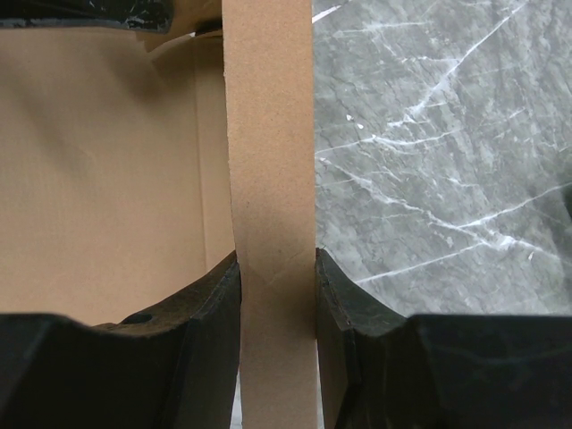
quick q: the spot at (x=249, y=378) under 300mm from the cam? Yes.
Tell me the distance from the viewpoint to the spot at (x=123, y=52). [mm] 219
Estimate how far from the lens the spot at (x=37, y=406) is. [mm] 31
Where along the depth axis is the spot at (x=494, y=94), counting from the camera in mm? 276
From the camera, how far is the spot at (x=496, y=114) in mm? 279
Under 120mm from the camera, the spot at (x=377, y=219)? No.
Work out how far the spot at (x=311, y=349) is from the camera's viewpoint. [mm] 130
